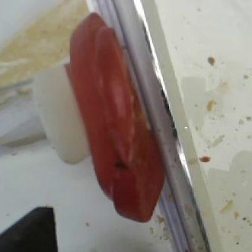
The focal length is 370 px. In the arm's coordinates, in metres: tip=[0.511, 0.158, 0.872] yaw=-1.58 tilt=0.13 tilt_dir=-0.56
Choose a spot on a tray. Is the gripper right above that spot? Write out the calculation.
Tray: at (177, 160)
Where the gripper would land: (151, 181)
Gap right in the picture ≈ 0.017 m
Gap up in the picture ≈ -0.004 m
Picture right, in the arm's axes = (cos(yaw), sin(yaw)) = (cos(-1.58), sin(-1.58)) = (-0.009, -1.000)
Picture up, in the arm's axes = (-sin(yaw), cos(yaw)) = (1.000, -0.009)
Move = gap right × picture right + gap up × picture up = 0.017 × (-0.009, -1.000) + (-0.004) × (1.000, -0.009) = (-0.004, -0.017) m
Goal = tip + move = (0.511, 0.158) + (-0.004, -0.017) = (0.507, 0.141) m
Length of the move = √((-0.004)² + (-0.017)²) = 0.017 m
Lined up (within 0.02 m)? 0.017 < 0.02, so yes
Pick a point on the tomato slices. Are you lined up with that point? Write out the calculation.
Tomato slices: at (117, 157)
Where the gripper would land: (151, 181)
Gap right in the picture ≈ -0.014 m
Gap up in the picture ≈ 0.015 m
Picture right, in the arm's axes = (cos(yaw), sin(yaw)) = (cos(-1.58), sin(-1.58)) = (-0.009, -1.000)
Picture up, in the arm's axes = (-sin(yaw), cos(yaw)) = (1.000, -0.009)
Move = gap right × picture right + gap up × picture up = -0.014 × (-0.009, -1.000) + 0.015 × (1.000, -0.009) = (0.015, 0.014) m
Goal = tip + move = (0.511, 0.158) + (0.015, 0.014) = (0.526, 0.172) m
Length of the move = √(0.015² + 0.014²) = 0.021 m
Lined up (within 0.02 m)? 0.021 ≥ 0.02, so no
